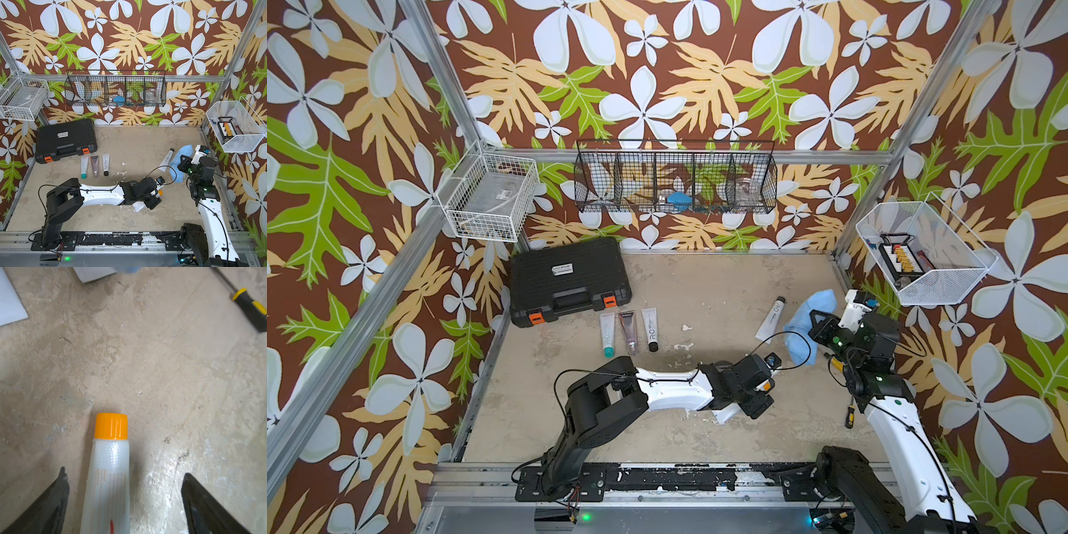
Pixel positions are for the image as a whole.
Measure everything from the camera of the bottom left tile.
I need the distance between the fingertips and the white toothpaste tube at [108, 475]. [m]
0.02 meters
